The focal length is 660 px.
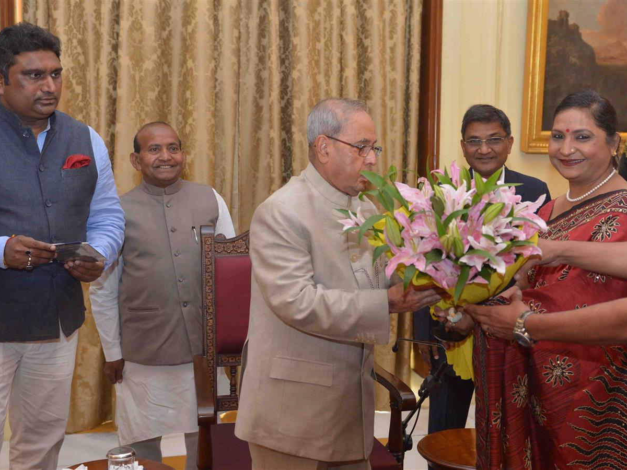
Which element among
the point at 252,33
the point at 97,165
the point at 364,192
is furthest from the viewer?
the point at 252,33

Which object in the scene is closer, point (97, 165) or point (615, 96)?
point (97, 165)

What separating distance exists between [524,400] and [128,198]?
2.31 m

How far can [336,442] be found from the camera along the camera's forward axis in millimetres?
2308

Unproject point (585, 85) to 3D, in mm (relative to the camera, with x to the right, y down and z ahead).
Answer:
(2116, -1163, 5152)

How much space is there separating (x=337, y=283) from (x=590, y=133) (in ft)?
3.65

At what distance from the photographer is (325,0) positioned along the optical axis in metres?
4.90

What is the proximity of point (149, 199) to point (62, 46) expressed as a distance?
1.62 metres

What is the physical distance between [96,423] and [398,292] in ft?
11.2

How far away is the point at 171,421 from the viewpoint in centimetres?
354

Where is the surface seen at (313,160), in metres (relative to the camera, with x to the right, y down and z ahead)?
(0.00, -0.27, 2.43)

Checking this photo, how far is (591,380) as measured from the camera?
7.61 ft

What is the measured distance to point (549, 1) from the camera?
5.05m

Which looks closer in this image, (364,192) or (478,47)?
(364,192)

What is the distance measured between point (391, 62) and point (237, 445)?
10.5 feet

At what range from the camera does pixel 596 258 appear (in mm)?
2212

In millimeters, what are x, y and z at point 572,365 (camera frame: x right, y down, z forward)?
(917, 461, 2347)

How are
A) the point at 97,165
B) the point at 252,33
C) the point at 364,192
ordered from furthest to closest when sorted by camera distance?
the point at 252,33 → the point at 97,165 → the point at 364,192

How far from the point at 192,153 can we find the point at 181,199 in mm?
1173

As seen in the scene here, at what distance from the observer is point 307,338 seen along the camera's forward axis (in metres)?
2.32

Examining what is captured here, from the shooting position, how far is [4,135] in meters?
2.89

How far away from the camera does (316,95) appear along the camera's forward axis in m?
4.97

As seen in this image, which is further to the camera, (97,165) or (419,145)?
(419,145)
